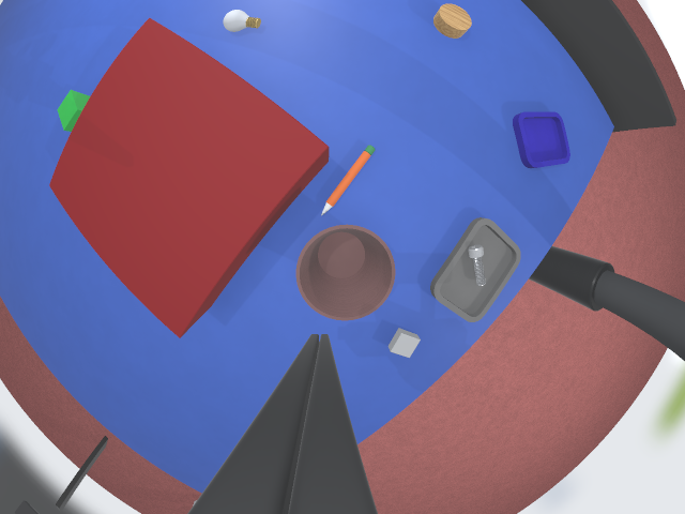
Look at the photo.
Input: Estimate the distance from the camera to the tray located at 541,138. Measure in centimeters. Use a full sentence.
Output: In camera coordinates, the tray located at 541,138 has a depth of 28.0 cm.
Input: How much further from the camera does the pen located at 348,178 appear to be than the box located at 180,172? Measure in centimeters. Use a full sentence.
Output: Depth-wise, the pen located at 348,178 exceeds the box located at 180,172 by 8.4 cm.
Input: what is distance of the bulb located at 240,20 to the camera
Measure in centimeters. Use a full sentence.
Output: The distance from the camera to the bulb located at 240,20 comes out to 21.4 cm.
